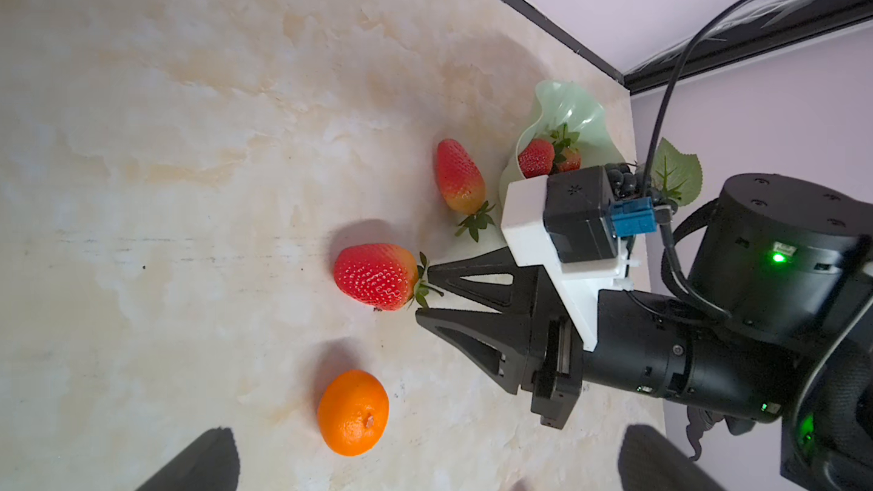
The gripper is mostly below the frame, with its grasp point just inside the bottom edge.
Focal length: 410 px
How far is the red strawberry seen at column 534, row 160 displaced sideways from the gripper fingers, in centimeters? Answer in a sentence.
With respect to the gripper tips, the lateral displacement of the red strawberry seen at column 534, row 160 is 11.1 centimeters right.
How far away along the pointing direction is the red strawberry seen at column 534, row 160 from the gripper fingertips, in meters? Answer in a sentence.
The approach depth from the fingertips to the red strawberry seen at column 534, row 160 is about 0.317 meters.
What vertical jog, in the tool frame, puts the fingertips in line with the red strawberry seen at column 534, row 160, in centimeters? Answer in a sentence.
The gripper's vertical error to the red strawberry seen at column 534, row 160, expressed in its own frame, is 4.2 centimeters down.
